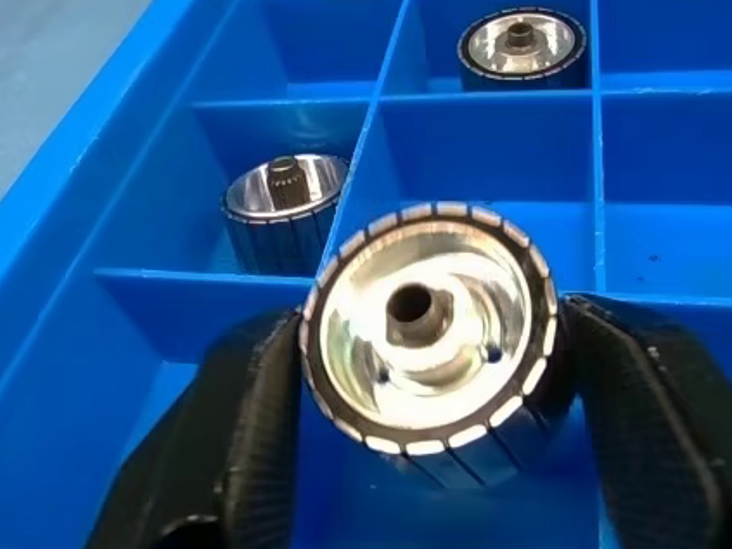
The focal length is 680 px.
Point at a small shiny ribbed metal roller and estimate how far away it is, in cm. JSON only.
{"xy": [433, 345], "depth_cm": 9.8}
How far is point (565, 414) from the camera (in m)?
0.103
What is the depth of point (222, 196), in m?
0.165
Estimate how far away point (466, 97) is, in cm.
15.8
